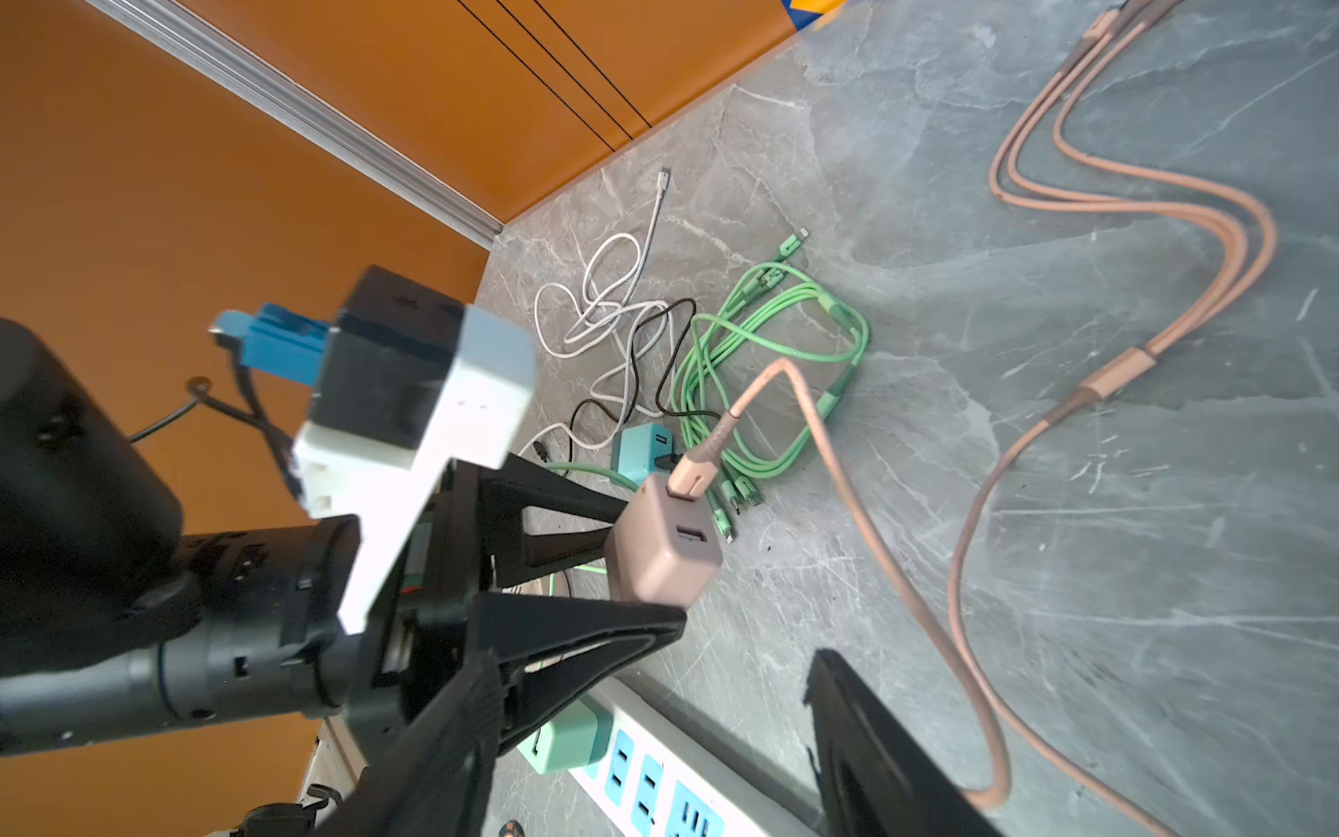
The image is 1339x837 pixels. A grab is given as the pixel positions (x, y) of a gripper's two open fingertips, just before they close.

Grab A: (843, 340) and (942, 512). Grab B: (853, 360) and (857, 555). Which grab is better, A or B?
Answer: B

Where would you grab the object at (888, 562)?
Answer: [[813, 510], [904, 474]]

